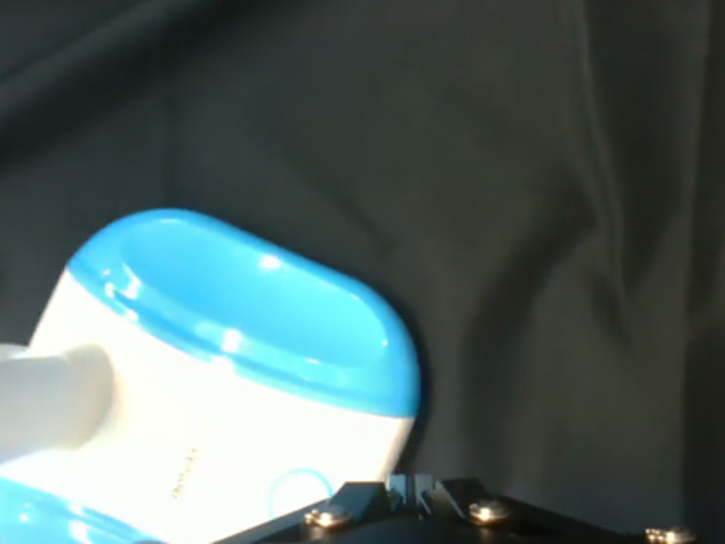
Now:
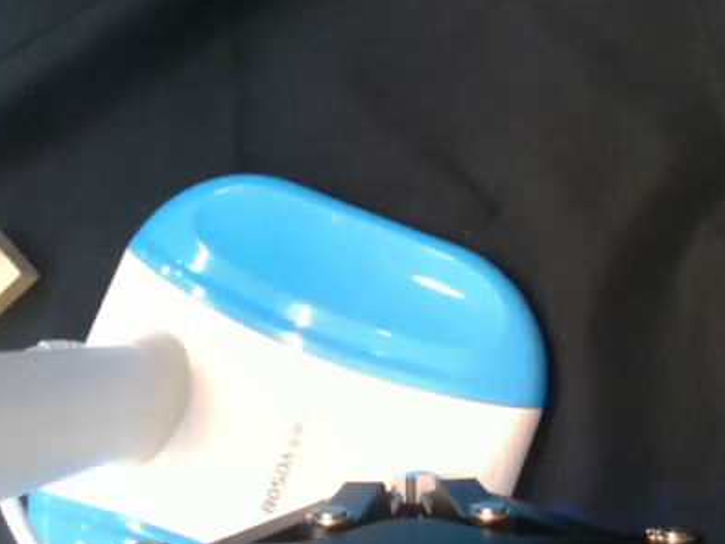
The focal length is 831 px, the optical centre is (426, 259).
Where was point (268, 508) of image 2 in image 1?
[175, 494]
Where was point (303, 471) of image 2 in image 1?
[207, 464]
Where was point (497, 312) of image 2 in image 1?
[381, 336]
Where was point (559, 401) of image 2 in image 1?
[432, 412]
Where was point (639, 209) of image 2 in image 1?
[507, 251]
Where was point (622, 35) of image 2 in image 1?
[501, 102]
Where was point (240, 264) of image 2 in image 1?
[162, 288]
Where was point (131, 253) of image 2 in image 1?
[69, 273]
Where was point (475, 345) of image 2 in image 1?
[358, 364]
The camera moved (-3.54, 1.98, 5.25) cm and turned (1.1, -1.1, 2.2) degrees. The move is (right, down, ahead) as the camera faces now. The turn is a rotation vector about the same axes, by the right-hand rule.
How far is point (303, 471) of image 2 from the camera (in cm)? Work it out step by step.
Match in image 1: (207, 464)
Lens distortion: small
With the camera's turn undone = (207, 464) rotated by (-1.1, 1.1, -2.2) degrees = (231, 488)
Disparity in x = 231 - 303 = -72 px
Pixels from centre = 231 - 426 = -195 px
Depth = (focal length * move right - pixels from centre * move ahead) / disparity = (831 * (-3.54) - (-195) * 5.25) / (-72) = (-2941.74 - (-1023.75)) / (-72) = -1917.99 / (-72) = 26.6 cm
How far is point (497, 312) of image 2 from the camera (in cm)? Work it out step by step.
Match in image 1: (381, 336)
Lens distortion: small
With the camera's turn undone = (381, 336) rotated by (-1.1, 1.1, -2.2) degrees = (400, 353)
Disparity in x = 400 - 497 = -97 px
Pixels from centre = 400 - 426 = -26 px
Depth = (focal length * move right - pixels from centre * move ahead) / disparity = (831 * (-3.54) - (-26) * 5.25) / (-97) = (-2941.74 - (-136.5)) / (-97) = -2805.24 / (-97) = 28.9 cm
